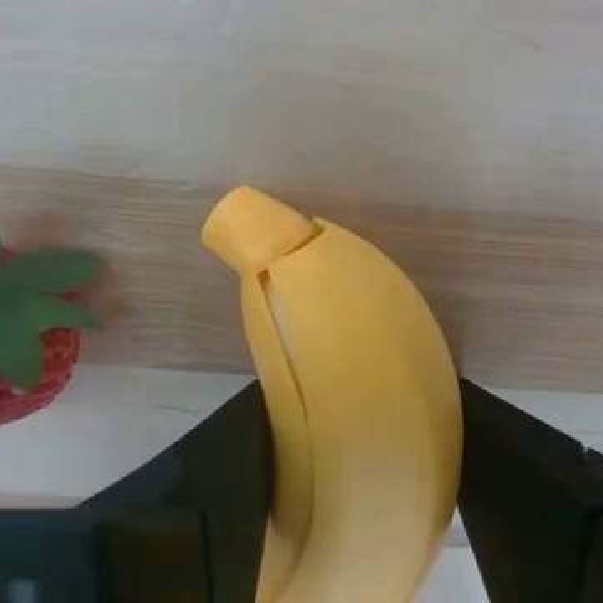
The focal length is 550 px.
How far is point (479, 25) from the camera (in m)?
0.09
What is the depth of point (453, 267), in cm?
10.1
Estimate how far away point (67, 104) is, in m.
0.09
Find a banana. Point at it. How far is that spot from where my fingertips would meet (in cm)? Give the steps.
Where the fingertips would meet: at (362, 398), depth ≈ 10.9 cm
Banana: at (349, 349), depth ≈ 7.4 cm
Ahead = object depth - fingertip depth = 7.4 - 10.9 = -3.5 cm
Right of the fingertips ≈ -0.5 cm
Down from the fingertips ≈ -1.3 cm
Distance = √(ahead² + right² + down²) = √((-3.5)² + (-0.5)² + (-1.3)²) = 3.8 cm
